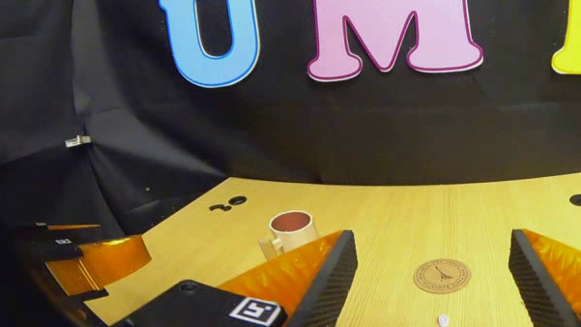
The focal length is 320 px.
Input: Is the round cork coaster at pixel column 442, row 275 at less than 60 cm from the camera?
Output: Yes.
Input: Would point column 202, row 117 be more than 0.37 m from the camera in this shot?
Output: Yes.
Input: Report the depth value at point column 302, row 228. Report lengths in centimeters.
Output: Around 49.0 cm.
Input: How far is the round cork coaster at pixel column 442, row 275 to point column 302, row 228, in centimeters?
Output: About 22.8 cm apart.
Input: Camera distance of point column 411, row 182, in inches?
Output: 28.4 in, roughly.
